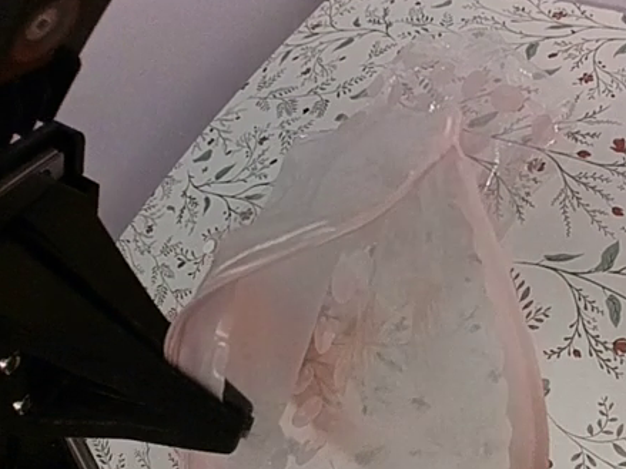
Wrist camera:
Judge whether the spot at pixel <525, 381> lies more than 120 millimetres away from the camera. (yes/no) yes
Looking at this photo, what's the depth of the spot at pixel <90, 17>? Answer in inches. 3 inches from the camera.
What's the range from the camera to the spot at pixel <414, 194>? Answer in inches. Its depth is about 16 inches.
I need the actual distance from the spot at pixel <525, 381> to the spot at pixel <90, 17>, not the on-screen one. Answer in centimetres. Somewhere around 31 centimetres.
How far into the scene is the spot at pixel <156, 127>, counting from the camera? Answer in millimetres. It's about 665 millimetres away.
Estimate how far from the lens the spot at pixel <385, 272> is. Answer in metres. I'd say 0.38 metres.
